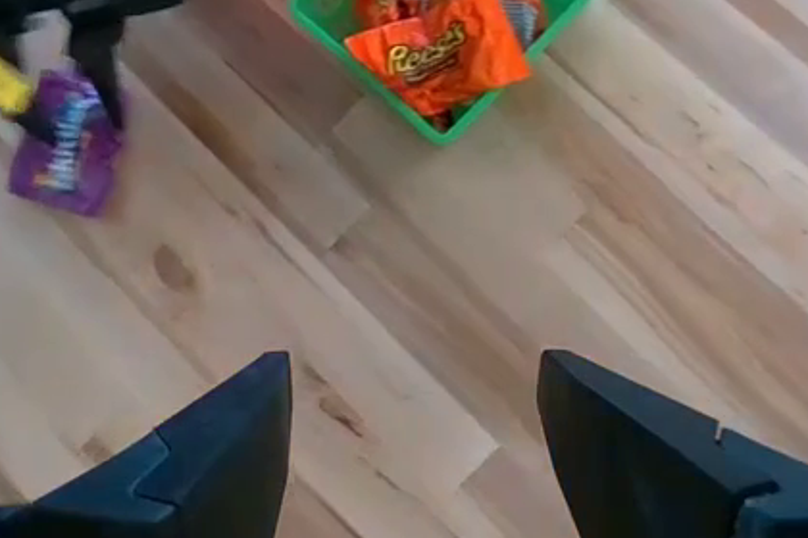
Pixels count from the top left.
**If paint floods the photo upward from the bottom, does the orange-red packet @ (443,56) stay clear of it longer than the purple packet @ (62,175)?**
Yes.

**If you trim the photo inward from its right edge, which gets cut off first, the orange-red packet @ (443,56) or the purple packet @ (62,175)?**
The orange-red packet.

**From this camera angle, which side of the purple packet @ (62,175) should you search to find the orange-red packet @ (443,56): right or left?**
Right.

